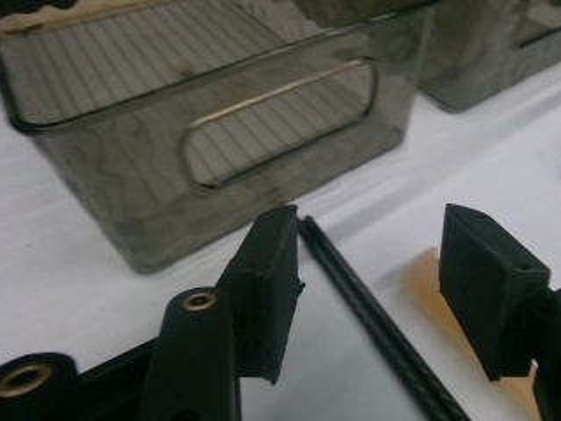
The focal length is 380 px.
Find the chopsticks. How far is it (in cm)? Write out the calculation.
Position in the image: (363, 304)
Edge pixels: (367, 334), (390, 316)
Apparent size = sqrt((390 - 367)^2 + (334 - 316)^2) = 29 px
Real size ≈ 1.2 cm
Distance from the camera = focal length * real size / apparent size = 380 * 1.2 / 29 = 15.7 cm
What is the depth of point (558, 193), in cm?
19.4
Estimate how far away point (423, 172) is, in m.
0.200
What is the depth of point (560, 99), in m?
0.245
